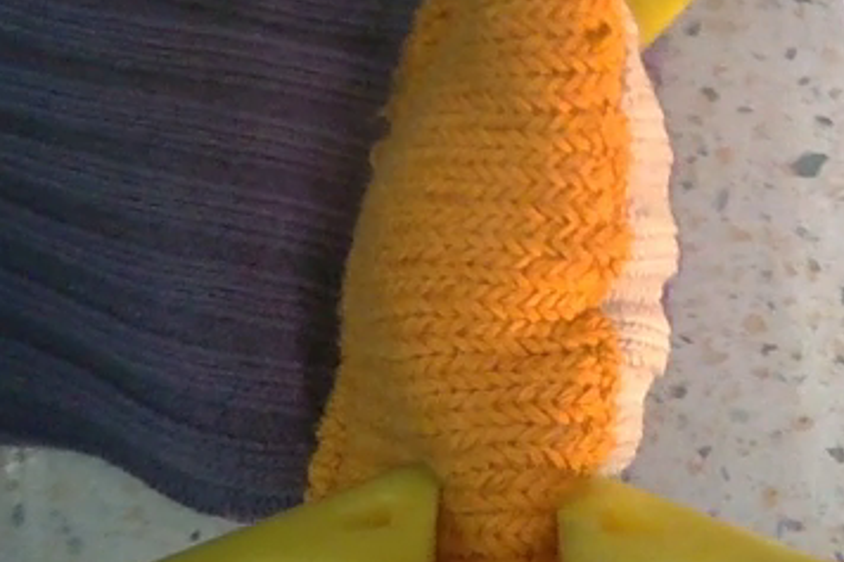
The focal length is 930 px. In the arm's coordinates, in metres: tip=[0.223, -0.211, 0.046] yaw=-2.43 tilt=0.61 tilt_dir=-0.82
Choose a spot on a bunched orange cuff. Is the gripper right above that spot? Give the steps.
Bunched orange cuff: at (520, 207)
Where the gripper would land: (496, 522)
Error right in the image ≈ 0.002 m
Error up in the image ≈ 0.031 m
Image right, in the arm's axes = (cos(yaw), sin(yaw)) = (cos(-2.43), sin(-2.43)) = (-0.757, -0.653)
Image up, in the arm's axes = (-sin(yaw), cos(yaw)) = (0.653, -0.757)
Move = error right × image right + error up × image up = 0.002 × (-0.757, -0.653) + 0.031 × (0.653, -0.757) = (0.019, -0.025) m
Goal = tip + move = (0.223, -0.211) + (0.019, -0.025) = (0.242, -0.236) m
Distance to move = √(0.019² + (-0.025)²) = 0.031 m
Lined up (within 0.02 m)? 0.031 ≥ 0.02, so no
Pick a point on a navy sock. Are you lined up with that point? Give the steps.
Navy sock: at (81, 233)
Where the gripper would land: (496, 522)
Error right in the image ≈ -0.055 m
Error up in the image ≈ 0.031 m
Image right, in the arm's axes = (cos(yaw), sin(yaw)) = (cos(-2.43), sin(-2.43)) = (-0.757, -0.653)
Image up, in the arm's axes = (-sin(yaw), cos(yaw)) = (0.653, -0.757)
Move = error right × image right + error up × image up = -0.055 × (-0.757, -0.653) + 0.031 × (0.653, -0.757) = (0.062, 0.012) m
Goal = tip + move = (0.223, -0.211) + (0.062, 0.012) = (0.285, -0.199) m
Distance to move = √(0.062² + 0.012²) = 0.063 m
Lined up (within 0.02 m)? 0.063 ≥ 0.02, so no
